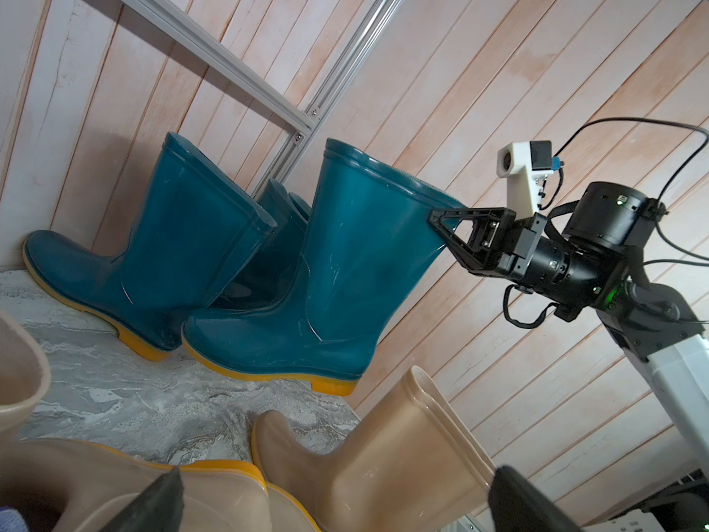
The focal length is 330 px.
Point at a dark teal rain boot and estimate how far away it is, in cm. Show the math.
Location: (200, 231)
Opposite edges: (85, 311), (217, 168)
Apparent span = √((217 - 85)² + (311 - 168)²) = 195 px
Physical span ≈ 26.0 cm
Distance = focal length · physical span / apparent span = 330 · 26.0 / 195 = 44.0 cm
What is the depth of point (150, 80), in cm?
44.5
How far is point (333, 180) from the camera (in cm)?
35.7
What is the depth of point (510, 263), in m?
0.334
